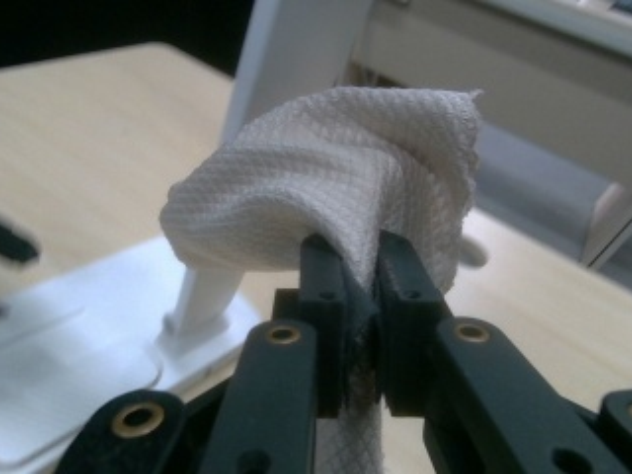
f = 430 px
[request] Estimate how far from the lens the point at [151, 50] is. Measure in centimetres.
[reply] 63.4 cm
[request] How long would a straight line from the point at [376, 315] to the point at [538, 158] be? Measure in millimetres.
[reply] 2457 mm
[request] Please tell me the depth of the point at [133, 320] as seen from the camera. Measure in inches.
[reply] 11.1 in
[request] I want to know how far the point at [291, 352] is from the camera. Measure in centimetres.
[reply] 6.5 cm
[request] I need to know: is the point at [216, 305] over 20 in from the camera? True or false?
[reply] False
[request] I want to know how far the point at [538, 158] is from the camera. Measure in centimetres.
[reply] 222.0 cm
